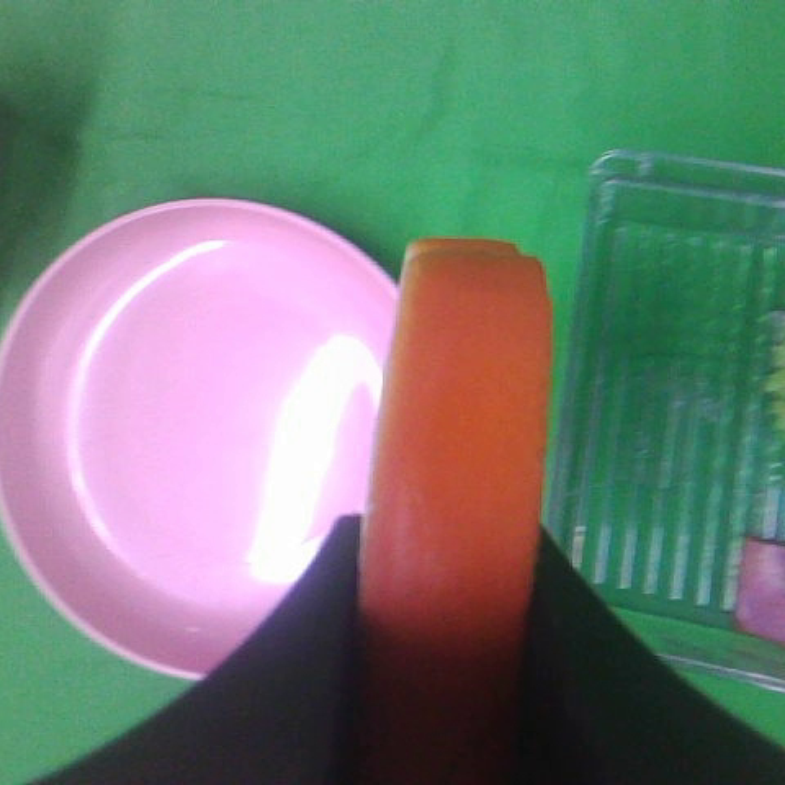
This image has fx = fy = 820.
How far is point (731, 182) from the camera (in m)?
0.32
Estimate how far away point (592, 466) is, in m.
0.36
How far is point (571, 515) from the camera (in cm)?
36.1
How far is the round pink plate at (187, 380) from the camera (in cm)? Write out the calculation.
True size: about 19.7 cm
Opposite edges: (34, 581), (338, 237)
Apparent size = sqrt((338 - 34)^2 + (581 - 237)^2) = 459 px
Distance from the camera = focal length * true size / apparent size = 820 * 19.7 / 459 = 35.2 cm
